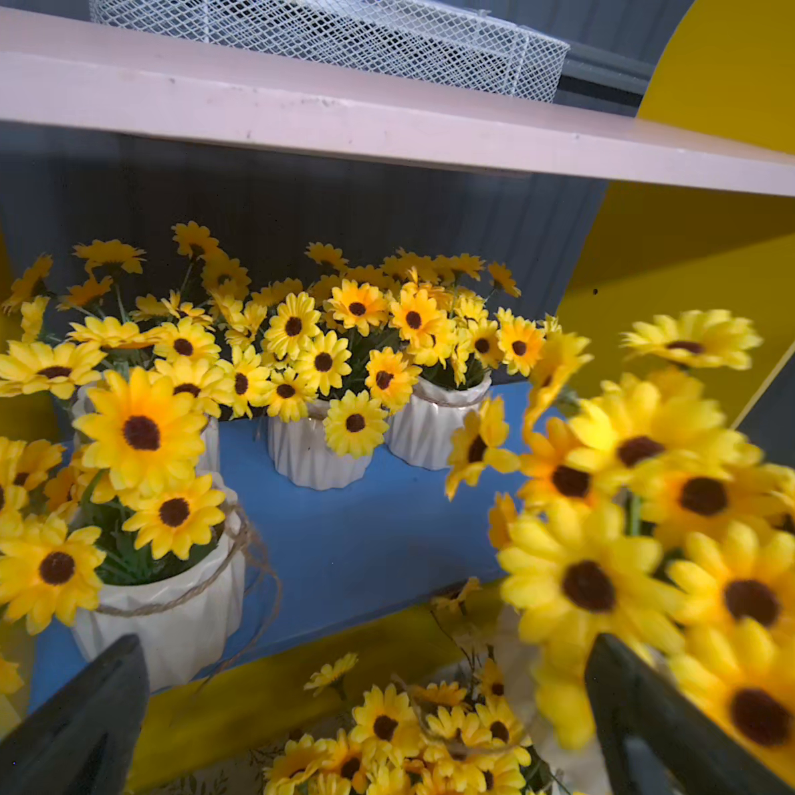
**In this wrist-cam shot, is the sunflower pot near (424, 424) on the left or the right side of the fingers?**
right

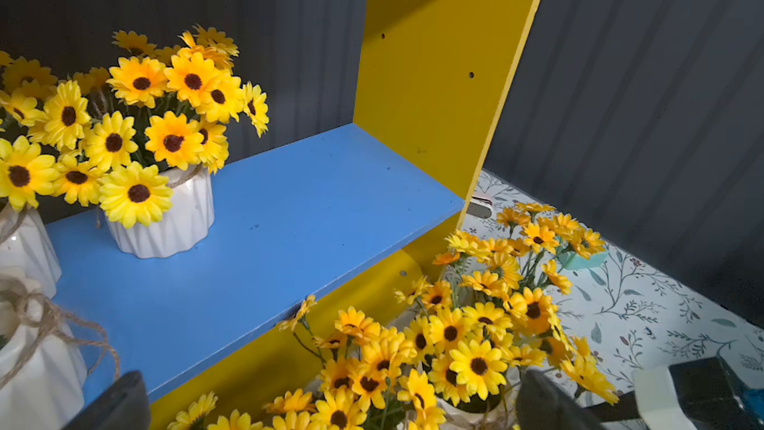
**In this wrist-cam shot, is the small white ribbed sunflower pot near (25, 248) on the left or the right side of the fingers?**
left

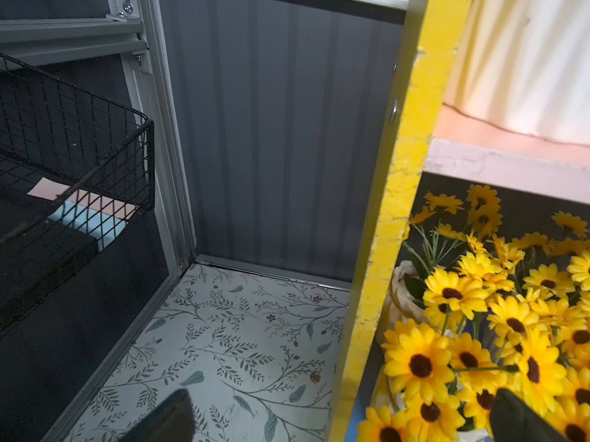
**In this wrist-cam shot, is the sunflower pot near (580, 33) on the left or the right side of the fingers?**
right

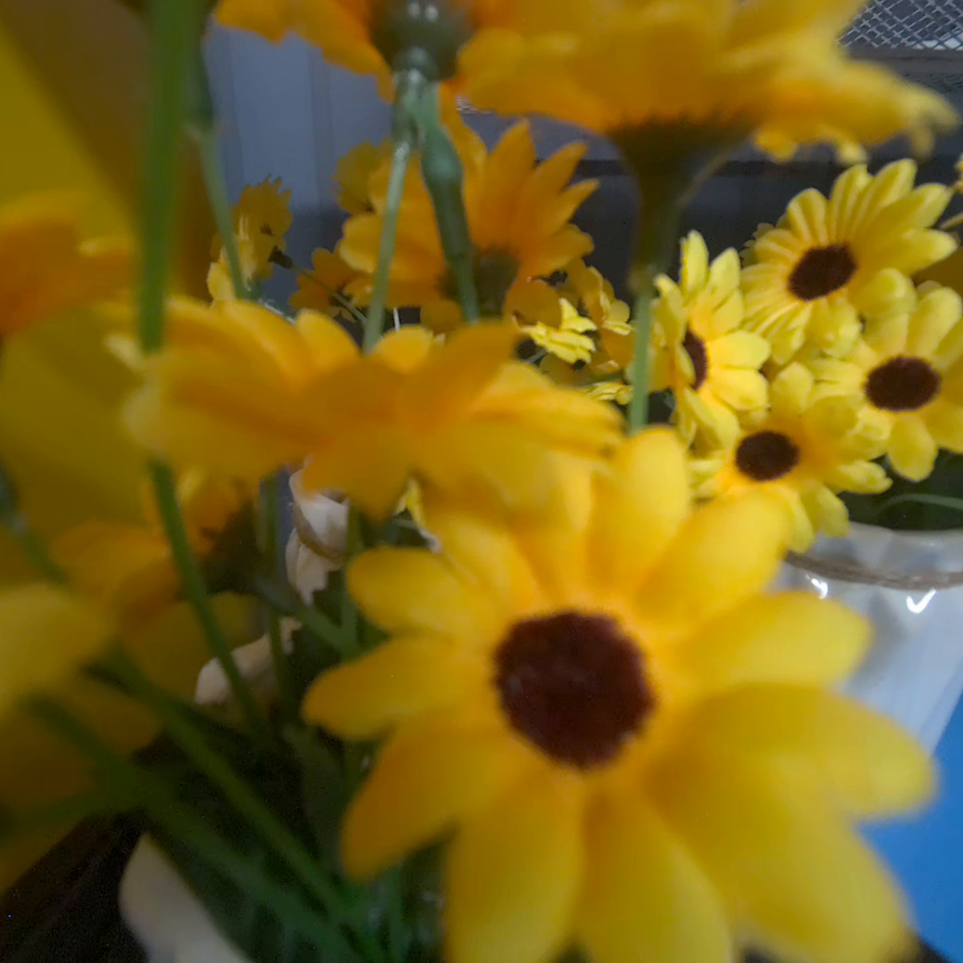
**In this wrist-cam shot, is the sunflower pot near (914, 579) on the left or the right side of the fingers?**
right

